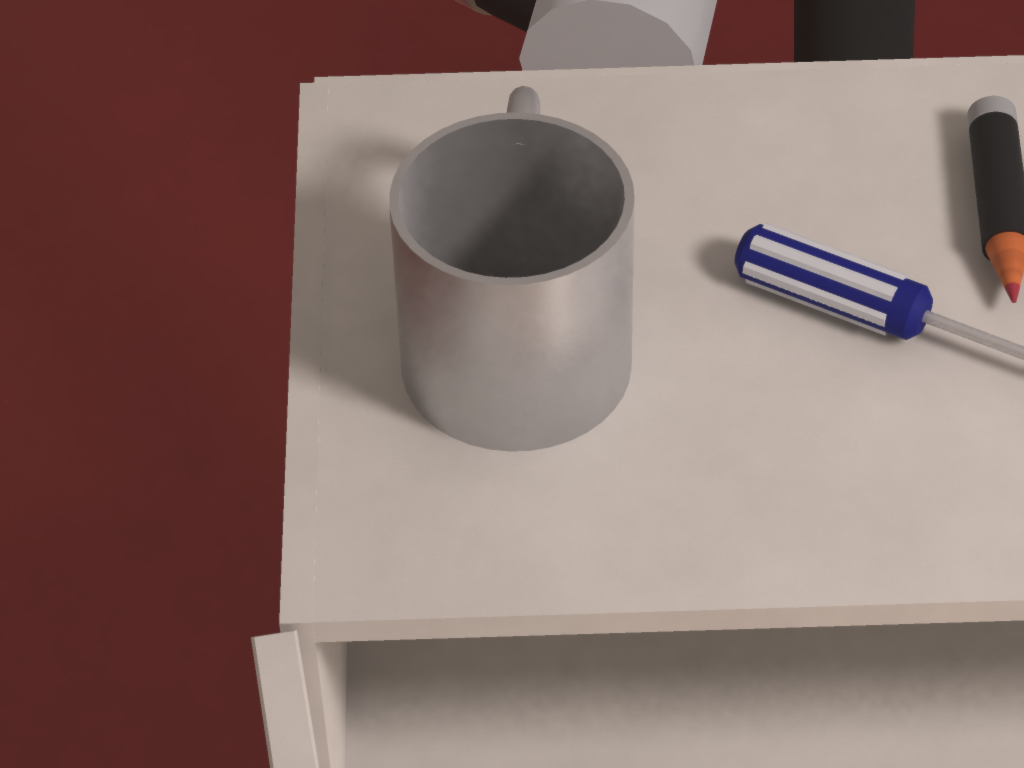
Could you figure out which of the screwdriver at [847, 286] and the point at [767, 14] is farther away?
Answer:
point at [767, 14]
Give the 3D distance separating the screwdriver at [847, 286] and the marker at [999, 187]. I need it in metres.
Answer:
0.071
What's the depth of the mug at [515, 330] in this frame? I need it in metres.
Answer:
0.854
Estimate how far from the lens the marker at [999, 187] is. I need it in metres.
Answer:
0.948
